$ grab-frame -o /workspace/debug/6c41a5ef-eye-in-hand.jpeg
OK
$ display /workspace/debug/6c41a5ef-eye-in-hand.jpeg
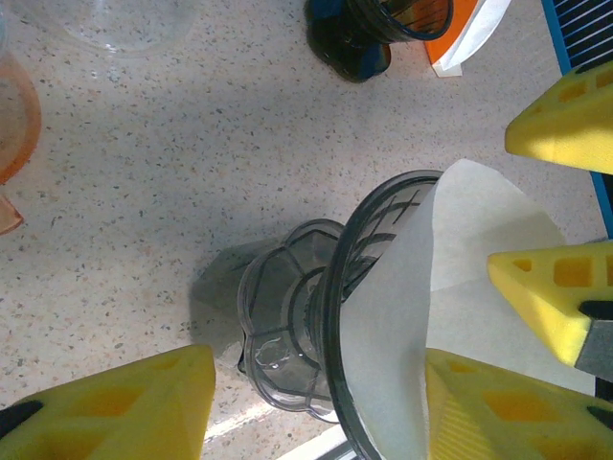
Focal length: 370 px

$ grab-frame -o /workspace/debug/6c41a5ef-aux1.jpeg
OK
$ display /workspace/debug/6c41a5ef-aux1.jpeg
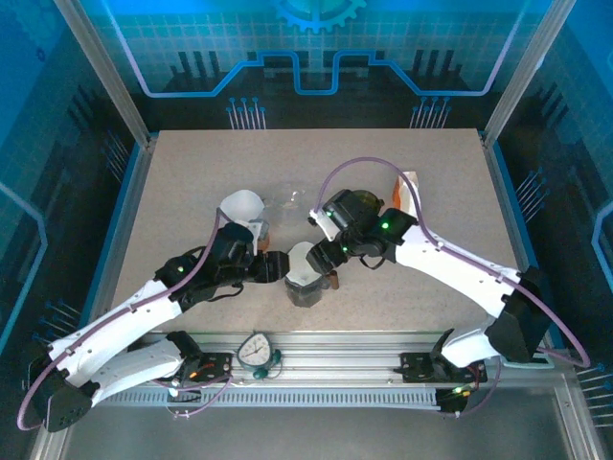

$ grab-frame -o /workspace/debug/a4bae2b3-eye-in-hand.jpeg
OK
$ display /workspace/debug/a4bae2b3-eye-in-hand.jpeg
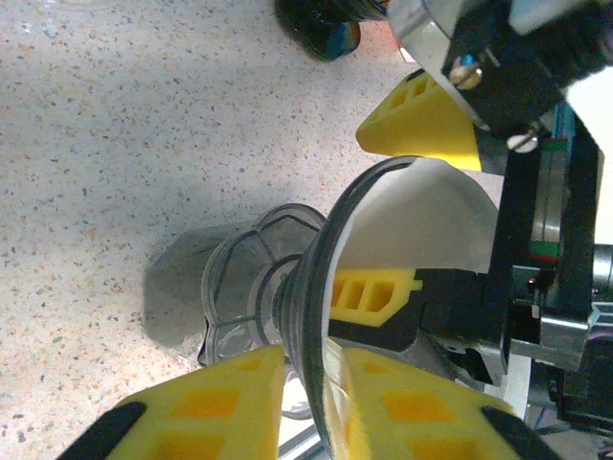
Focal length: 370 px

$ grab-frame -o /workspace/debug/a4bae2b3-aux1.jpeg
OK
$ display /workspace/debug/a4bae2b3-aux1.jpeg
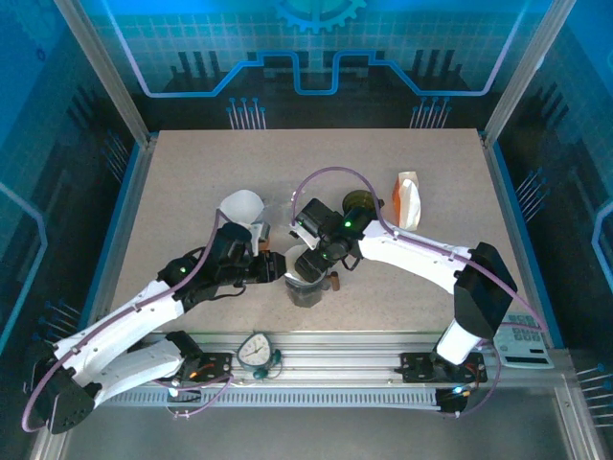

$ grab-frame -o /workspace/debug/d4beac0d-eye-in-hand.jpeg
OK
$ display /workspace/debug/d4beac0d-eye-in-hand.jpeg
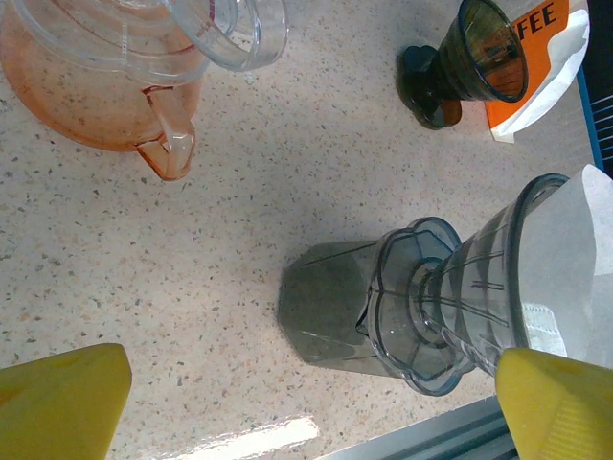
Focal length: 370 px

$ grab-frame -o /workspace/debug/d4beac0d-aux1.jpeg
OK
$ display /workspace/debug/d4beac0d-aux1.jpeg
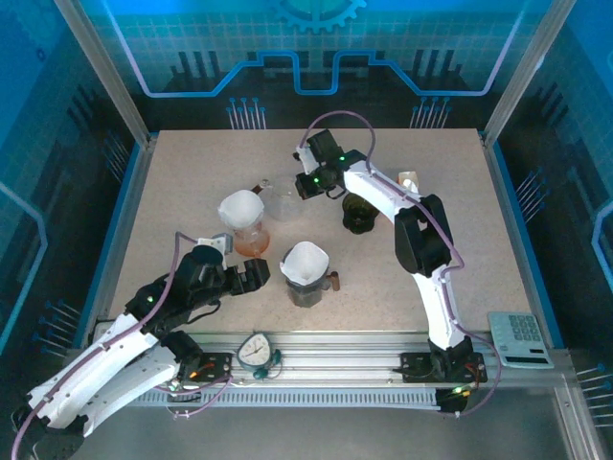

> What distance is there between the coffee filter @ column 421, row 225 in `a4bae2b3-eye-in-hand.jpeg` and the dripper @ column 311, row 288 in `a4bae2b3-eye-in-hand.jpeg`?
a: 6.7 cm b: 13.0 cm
a
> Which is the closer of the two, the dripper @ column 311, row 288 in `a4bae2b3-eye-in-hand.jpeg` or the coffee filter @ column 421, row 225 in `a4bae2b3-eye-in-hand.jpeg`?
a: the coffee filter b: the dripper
b
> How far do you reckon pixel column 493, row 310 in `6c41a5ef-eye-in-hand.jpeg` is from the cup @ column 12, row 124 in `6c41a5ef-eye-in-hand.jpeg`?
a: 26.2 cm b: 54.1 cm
a
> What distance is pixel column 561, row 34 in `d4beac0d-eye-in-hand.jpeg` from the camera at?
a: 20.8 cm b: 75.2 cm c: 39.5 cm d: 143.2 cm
c
